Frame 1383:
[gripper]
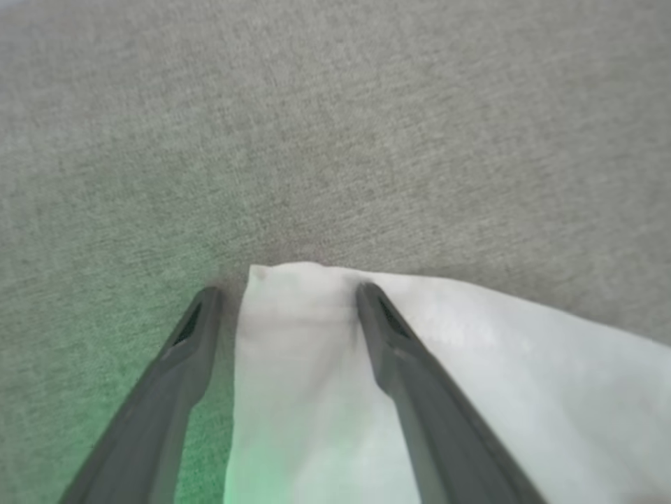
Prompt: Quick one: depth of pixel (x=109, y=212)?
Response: Around 10.0 centimeters

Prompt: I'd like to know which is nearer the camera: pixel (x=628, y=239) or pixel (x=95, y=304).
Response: Pixel (x=95, y=304)

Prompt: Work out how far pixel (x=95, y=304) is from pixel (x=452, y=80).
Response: Around 14.2 centimeters

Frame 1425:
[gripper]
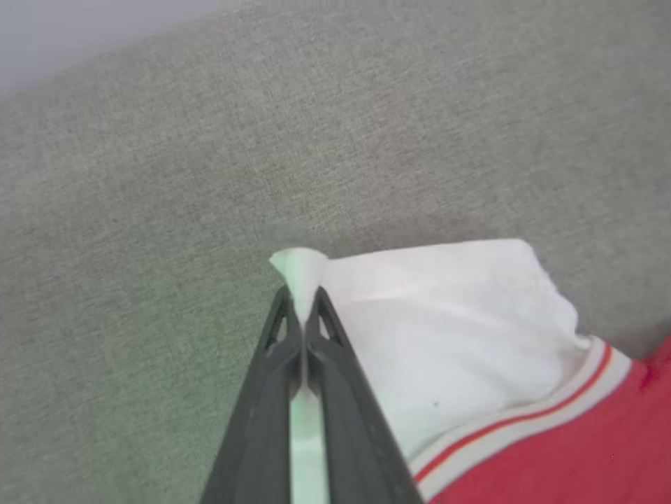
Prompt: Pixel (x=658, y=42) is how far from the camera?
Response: Around 21.4 centimeters

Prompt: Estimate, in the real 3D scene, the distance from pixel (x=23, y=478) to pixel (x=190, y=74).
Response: Around 19.9 centimeters

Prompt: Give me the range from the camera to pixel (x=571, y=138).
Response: Around 19.0 centimeters

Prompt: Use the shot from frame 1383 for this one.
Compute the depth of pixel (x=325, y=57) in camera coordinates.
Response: Around 11.6 centimeters

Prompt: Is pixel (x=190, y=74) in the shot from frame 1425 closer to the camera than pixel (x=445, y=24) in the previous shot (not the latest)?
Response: No

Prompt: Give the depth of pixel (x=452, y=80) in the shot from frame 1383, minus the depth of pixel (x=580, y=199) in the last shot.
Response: -6.1 centimeters

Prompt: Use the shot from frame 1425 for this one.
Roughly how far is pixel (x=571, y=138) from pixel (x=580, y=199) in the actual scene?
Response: Around 3.4 centimeters

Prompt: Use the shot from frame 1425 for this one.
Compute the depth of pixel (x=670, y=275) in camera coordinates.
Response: Around 19.3 centimeters

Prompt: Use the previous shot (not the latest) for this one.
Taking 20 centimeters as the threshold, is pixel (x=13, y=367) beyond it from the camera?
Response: No

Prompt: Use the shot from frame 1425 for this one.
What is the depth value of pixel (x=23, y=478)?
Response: Around 13.1 centimeters

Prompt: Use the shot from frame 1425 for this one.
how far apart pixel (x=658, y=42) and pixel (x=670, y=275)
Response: Around 14.4 centimeters

